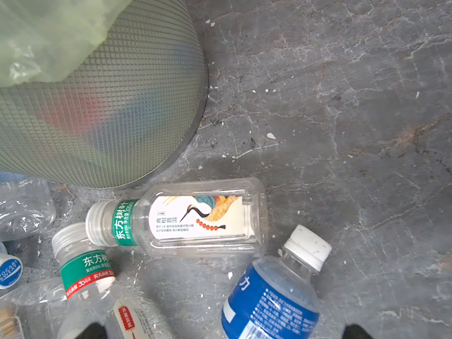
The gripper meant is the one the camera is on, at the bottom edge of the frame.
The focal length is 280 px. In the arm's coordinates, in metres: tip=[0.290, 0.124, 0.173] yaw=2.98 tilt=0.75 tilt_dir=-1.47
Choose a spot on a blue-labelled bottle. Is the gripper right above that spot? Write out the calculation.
Blue-labelled bottle: pixel (269, 316)
Going straight down, the gripper lands at: (257, 295)
Gap right in the image ≈ 0.008 m
Gap up in the image ≈ -0.012 m
Image right, in the arm's axes = (cos(yaw), sin(yaw)) = (cos(2.98), sin(2.98)) = (-0.987, 0.161)
Image up, in the arm's axes = (-sin(yaw), cos(yaw)) = (-0.161, -0.987)
Move = gap right × image right + gap up × image up = 0.008 × (-0.987, 0.161) + (-0.012) × (-0.161, -0.987) = (-0.006, 0.013) m
New position = tip + move = (0.290, 0.124) + (-0.006, 0.013) = (0.284, 0.137) m
Distance to move = √((-0.006)² + 0.013²) = 0.014 m
Lined up (within 0.02 m)? 0.014 < 0.02, so yes
